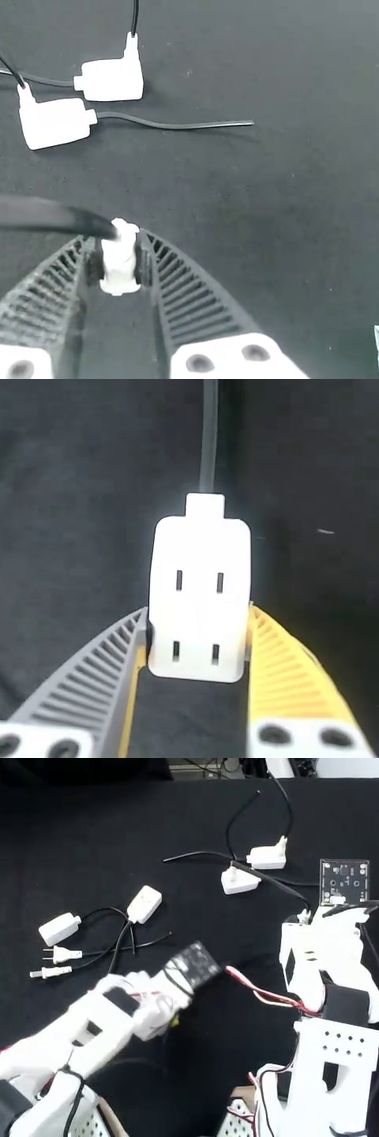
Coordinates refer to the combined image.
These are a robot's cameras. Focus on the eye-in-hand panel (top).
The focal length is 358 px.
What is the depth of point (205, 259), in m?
0.25
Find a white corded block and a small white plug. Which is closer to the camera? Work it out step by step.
White corded block: pixel (56, 123), depth ≈ 26.4 cm
Small white plug: pixel (119, 268), depth ≈ 12.1 cm
Depths: 12.1 < 26.4
Closer: small white plug
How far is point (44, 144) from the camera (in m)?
0.27
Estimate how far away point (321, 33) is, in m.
0.32
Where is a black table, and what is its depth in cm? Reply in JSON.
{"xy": [291, 196], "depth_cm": 26.9}
